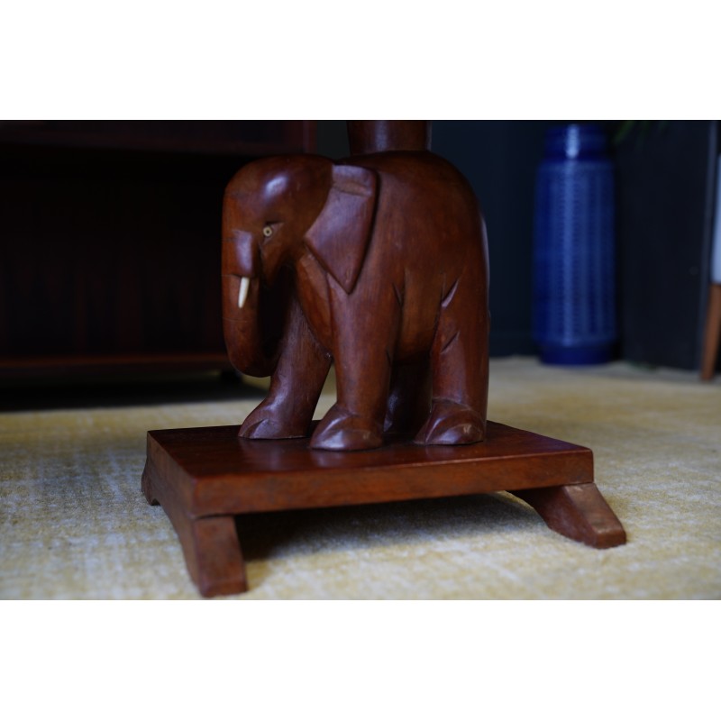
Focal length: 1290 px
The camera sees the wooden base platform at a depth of 41 inches.
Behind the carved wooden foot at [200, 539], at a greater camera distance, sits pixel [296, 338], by 7 inches.
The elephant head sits 43 inches from the camera.
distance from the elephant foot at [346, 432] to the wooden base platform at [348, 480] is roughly 3 inches
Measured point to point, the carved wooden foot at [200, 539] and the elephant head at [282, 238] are 11 inches apart.
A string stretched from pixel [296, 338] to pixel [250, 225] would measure 5 inches.
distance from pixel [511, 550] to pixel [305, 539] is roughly 7 inches
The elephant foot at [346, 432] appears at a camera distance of 44 inches.
